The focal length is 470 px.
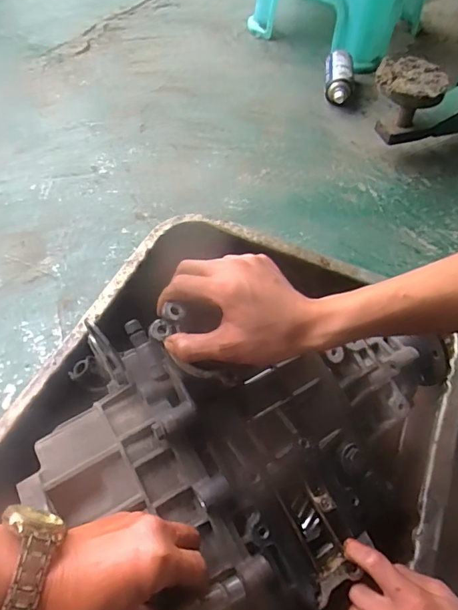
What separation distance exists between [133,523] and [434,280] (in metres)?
0.268

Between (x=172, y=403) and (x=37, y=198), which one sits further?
(x=37, y=198)

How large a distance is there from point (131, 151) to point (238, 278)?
2.179 feet

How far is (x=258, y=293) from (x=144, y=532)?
18.1 cm

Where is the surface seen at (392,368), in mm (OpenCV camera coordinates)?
(173, 68, 501)

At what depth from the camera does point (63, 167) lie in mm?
884

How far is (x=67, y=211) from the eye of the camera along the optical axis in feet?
2.681

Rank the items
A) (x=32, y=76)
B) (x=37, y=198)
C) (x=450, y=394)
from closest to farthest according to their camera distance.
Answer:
(x=450, y=394) < (x=37, y=198) < (x=32, y=76)

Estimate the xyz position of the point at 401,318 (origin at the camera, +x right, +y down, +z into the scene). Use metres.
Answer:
(0.125, 0.009, 0.342)

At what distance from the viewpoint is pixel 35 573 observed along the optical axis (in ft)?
0.898

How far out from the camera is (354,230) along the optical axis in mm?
811

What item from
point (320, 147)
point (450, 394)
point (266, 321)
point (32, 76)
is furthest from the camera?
point (32, 76)

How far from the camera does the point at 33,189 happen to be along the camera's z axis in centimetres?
84.6

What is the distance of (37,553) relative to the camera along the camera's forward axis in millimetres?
280

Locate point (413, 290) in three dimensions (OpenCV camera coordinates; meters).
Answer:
(0.131, -0.010, 0.336)

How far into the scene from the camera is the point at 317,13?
1.111 metres

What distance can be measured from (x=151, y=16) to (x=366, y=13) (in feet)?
1.781

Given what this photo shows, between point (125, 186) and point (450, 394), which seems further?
point (125, 186)

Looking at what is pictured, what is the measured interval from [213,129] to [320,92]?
0.841 ft

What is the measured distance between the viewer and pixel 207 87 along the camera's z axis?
107.2cm

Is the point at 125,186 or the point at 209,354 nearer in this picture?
the point at 209,354

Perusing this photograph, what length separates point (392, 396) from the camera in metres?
0.504

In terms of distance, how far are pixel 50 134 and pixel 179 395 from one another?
75.5cm
